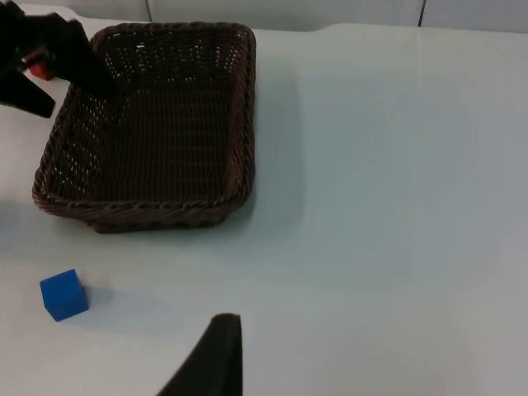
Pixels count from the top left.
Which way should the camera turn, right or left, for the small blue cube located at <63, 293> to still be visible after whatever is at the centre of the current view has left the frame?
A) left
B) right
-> A
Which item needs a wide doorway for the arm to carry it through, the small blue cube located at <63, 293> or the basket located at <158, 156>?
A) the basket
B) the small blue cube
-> A
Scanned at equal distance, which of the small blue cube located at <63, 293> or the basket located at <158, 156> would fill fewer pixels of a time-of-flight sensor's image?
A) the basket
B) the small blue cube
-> B
